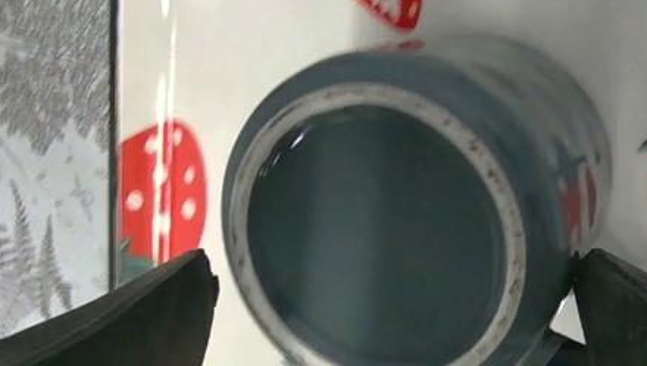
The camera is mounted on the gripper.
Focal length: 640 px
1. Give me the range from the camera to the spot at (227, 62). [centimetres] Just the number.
25.2
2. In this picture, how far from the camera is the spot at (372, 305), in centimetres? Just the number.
14.0
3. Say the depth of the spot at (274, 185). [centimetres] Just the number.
14.6
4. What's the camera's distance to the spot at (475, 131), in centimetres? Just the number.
12.1
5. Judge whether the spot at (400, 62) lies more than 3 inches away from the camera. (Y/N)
Y
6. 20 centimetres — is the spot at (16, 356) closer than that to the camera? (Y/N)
Y
